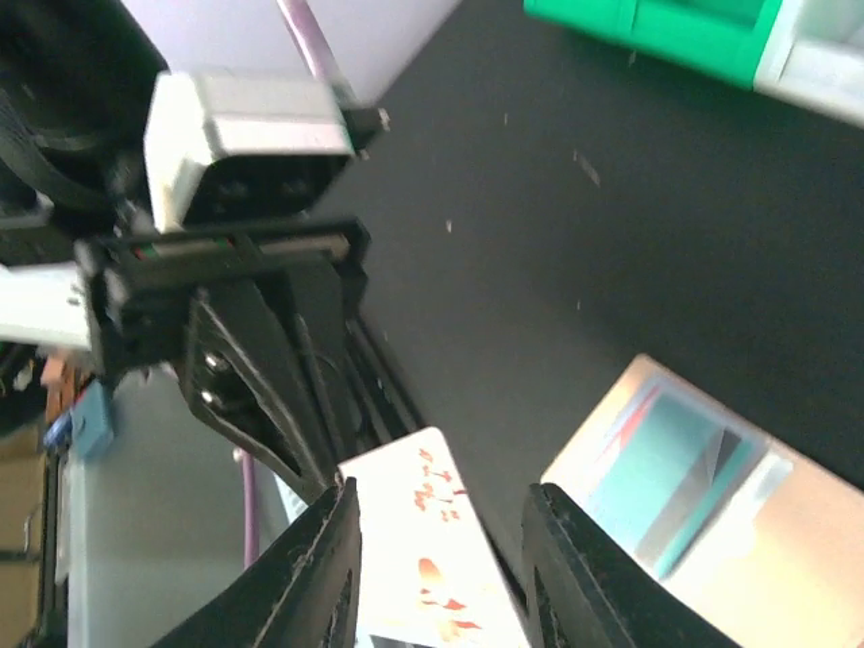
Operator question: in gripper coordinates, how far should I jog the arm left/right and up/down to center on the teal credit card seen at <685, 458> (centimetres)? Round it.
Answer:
right 14cm, down 12cm
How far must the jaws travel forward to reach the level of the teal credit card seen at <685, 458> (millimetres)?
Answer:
161mm
